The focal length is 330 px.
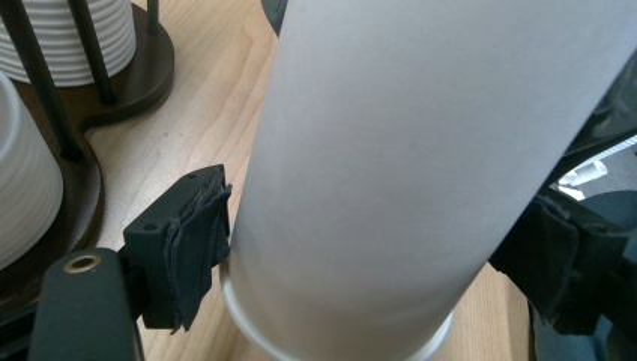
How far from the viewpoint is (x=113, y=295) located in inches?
2.00

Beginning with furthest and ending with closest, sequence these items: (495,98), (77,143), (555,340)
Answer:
1. (555,340)
2. (77,143)
3. (495,98)

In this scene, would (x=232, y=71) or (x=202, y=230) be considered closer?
(x=202, y=230)

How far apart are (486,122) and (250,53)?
233 mm

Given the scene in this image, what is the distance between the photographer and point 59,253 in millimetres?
134

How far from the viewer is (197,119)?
0.203 metres

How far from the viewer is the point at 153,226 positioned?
64 mm

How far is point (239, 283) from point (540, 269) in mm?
72

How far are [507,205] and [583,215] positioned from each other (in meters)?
0.023

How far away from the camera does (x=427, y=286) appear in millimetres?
67

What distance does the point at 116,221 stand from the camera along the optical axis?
0.157 meters

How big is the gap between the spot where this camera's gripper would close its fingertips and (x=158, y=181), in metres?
0.114

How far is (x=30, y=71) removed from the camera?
0.365 feet

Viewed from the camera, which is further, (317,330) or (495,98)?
(317,330)

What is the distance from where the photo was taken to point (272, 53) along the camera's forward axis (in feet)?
0.850

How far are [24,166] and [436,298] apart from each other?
0.136 metres

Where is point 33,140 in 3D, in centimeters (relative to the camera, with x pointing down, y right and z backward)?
(-1.4, -10.2, -11.6)

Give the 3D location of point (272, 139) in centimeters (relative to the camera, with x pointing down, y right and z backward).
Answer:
(-0.8, -0.9, -6.4)

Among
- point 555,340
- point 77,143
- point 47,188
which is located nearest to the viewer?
point 47,188

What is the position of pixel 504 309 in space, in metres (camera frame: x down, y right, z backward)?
(0.084, 0.121, -0.211)

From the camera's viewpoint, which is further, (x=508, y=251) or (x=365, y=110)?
(x=508, y=251)

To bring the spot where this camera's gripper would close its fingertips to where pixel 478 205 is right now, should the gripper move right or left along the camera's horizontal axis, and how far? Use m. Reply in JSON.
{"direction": "right", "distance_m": 0.018}

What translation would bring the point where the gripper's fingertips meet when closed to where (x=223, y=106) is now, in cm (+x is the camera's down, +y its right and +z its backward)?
(-5.7, -7.3, -10.2)

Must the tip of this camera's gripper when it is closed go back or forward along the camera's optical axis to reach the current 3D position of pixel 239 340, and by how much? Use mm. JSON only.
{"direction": "forward", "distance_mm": 36}

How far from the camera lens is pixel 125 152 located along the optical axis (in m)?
0.176

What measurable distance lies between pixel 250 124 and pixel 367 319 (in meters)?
0.168
